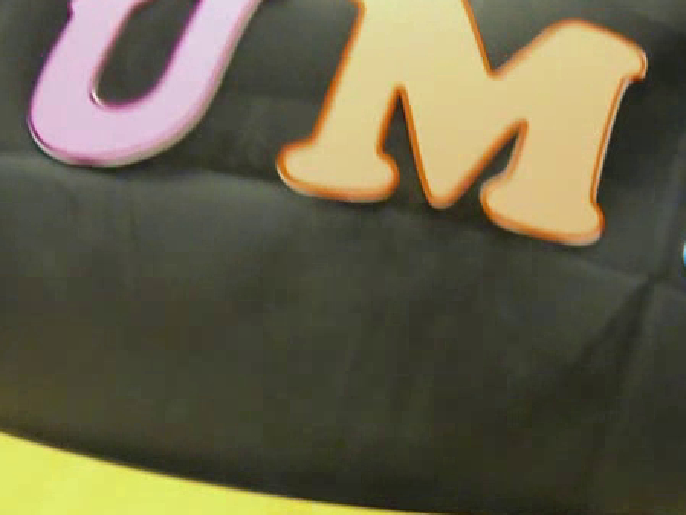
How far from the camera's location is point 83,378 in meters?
0.464

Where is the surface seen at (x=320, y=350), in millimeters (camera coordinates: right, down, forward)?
(-24, 104, 474)

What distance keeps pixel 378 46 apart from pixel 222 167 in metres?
0.205

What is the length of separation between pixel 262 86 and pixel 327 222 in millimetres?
179

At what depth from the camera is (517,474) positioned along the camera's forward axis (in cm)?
46.9

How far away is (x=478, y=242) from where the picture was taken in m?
0.474

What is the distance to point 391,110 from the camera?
18.39 inches

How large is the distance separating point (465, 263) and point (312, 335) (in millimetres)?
172

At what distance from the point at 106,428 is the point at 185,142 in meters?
0.347

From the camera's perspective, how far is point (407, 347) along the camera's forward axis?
1.556 ft

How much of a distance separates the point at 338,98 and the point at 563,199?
25.7 centimetres

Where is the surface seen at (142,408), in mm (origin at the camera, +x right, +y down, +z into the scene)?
(-222, 166, 467)

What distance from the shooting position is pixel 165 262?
0.472m

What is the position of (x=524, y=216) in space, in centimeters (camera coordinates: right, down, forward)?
(18.0, -5.3, 46.8)

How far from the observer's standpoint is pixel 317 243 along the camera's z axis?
1.559 ft

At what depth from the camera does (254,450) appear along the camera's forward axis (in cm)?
47.1

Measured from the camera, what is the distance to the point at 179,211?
1.550 feet

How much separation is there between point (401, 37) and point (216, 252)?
12.12 inches
